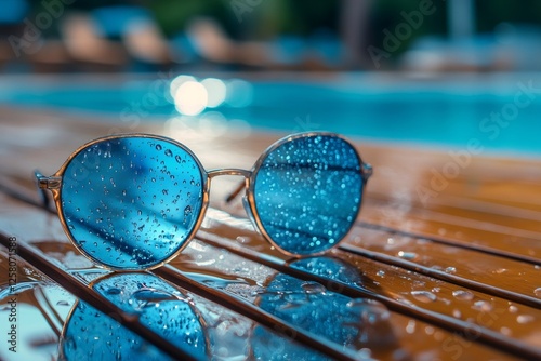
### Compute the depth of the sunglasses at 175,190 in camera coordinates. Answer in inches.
17.0 in.

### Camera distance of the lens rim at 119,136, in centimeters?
42.2 cm.

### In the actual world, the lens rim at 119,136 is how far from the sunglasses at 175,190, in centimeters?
3.2 cm.

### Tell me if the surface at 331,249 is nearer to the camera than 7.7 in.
No.

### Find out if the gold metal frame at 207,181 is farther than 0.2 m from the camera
Yes.

